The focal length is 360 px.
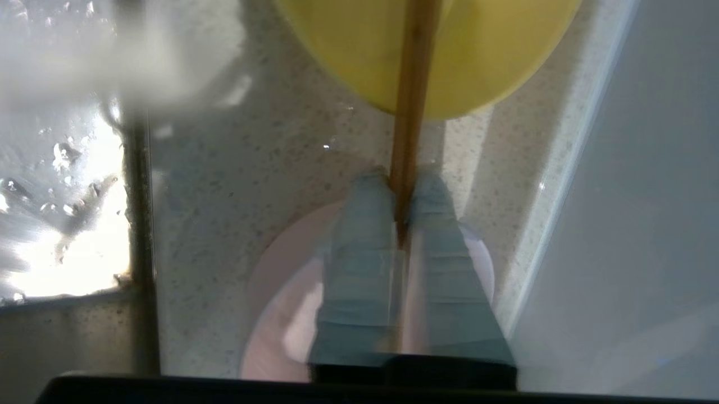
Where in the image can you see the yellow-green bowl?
(494, 51)

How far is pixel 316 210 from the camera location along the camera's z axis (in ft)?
0.53

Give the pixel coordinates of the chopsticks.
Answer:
[413, 84]

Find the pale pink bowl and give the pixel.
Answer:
(281, 314)
